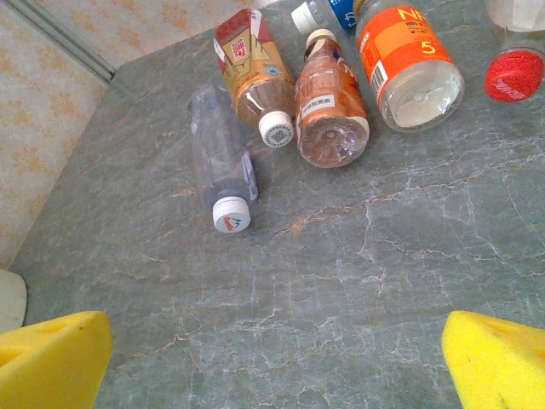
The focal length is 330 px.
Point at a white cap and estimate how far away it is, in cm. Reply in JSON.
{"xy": [231, 215], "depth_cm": 28.2}
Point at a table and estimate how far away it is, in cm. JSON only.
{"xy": [341, 281], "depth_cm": 24.6}
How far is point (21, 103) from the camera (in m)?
0.646
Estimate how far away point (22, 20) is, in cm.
64.3
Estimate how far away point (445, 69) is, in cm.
22.5
